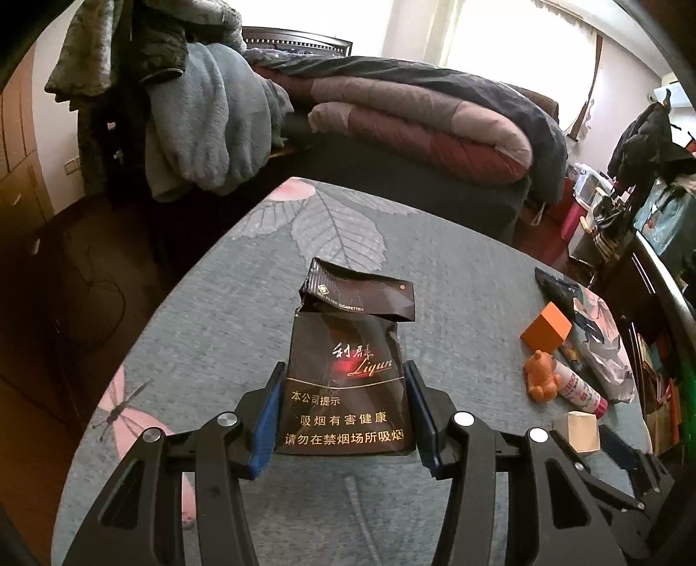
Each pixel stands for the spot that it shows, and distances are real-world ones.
Work out how far pixel (x=554, y=240) is from pixel (x=395, y=165).
Roughly 201 cm in a straight line.
Less than 98 cm from the camera: is that where pixel (x=554, y=240) is? (yes/no)
no
Is pixel (x=324, y=87) more in the foreground than pixel (x=545, y=226)? (yes/no)
yes
In terms of depth, which comes first from the camera: pixel (x=169, y=200) or pixel (x=395, y=165)?
It looks like pixel (x=169, y=200) is nearer.
Range to pixel (x=346, y=306)?
The depth is 12 cm.
